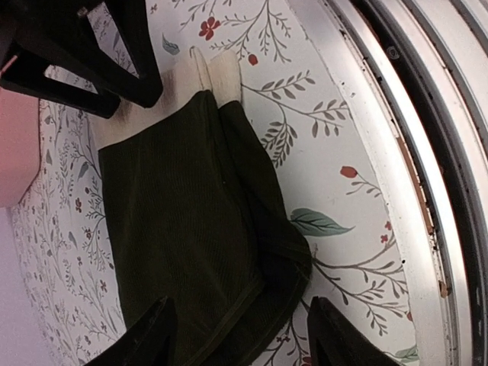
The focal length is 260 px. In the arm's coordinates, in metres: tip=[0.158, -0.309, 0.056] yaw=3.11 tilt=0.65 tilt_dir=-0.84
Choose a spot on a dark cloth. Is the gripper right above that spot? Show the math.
Dark cloth: pixel (202, 234)
Spot straight below the gripper: (281, 275)
Error right in the picture ≈ -0.048 m
Error up in the picture ≈ 0.020 m
Picture right, in the arm's axes = (cos(yaw), sin(yaw)) = (cos(3.11), sin(3.11)) = (-1.000, 0.032)
Picture up, in the arm's axes = (-sin(yaw), cos(yaw)) = (-0.032, -1.000)
Move = error right × picture right + error up × picture up = -0.048 × (-1.000, 0.032) + 0.020 × (-0.032, -1.000) = (0.047, -0.022) m
Target = tip + move = (0.158, -0.309) + (0.047, -0.022) = (0.205, -0.331) m
Distance to move = √(0.047² + (-0.022)²) = 0.052 m
Lined up (within 0.02 m)? 0.052 ≥ 0.02, so no
